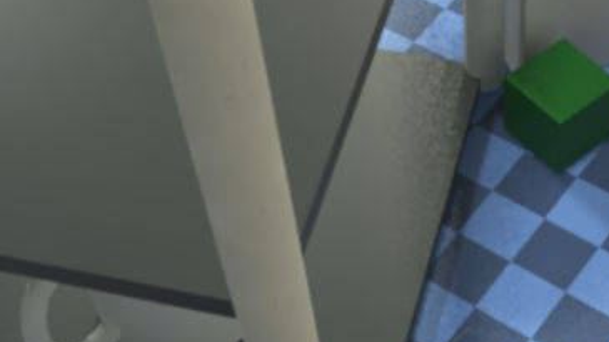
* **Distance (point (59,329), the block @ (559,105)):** 25 centimetres
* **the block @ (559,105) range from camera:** 62 centimetres
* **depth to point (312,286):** 61 centimetres
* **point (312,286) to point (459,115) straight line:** 12 centimetres
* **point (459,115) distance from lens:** 66 centimetres
